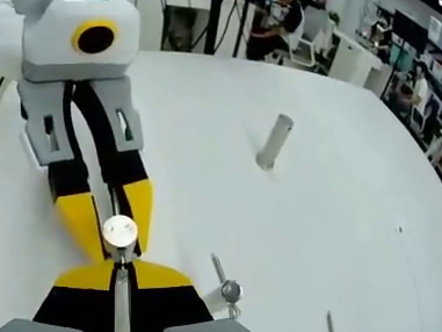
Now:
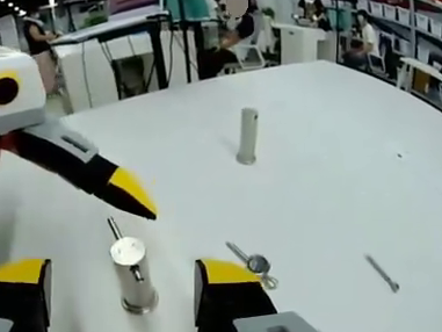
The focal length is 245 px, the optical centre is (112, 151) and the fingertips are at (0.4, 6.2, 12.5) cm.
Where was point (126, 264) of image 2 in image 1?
[114, 244]
